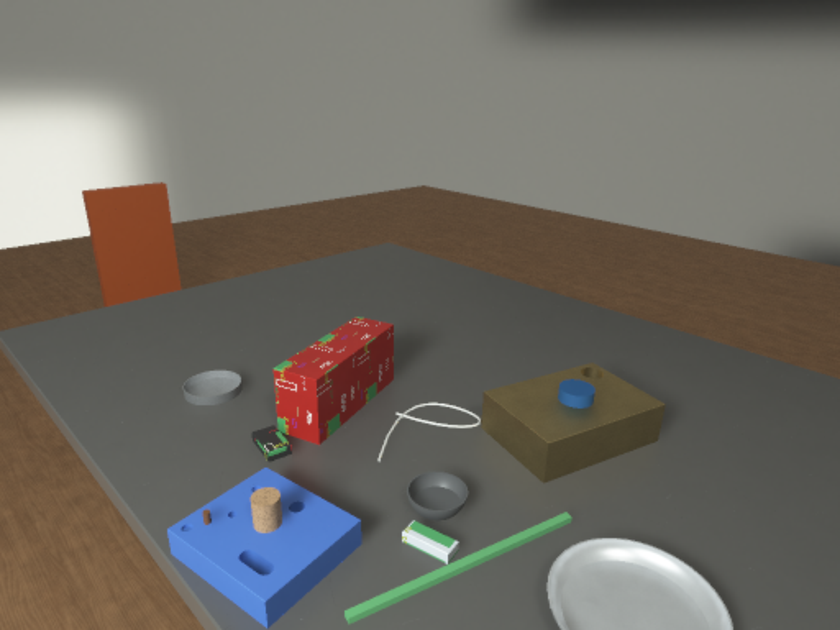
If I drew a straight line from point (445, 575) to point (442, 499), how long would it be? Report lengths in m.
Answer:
0.11 m
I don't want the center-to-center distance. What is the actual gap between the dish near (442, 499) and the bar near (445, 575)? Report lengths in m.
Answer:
0.05 m
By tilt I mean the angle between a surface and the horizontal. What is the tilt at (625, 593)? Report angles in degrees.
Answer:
0°
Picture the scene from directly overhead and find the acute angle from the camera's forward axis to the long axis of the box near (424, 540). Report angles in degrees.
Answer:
57°
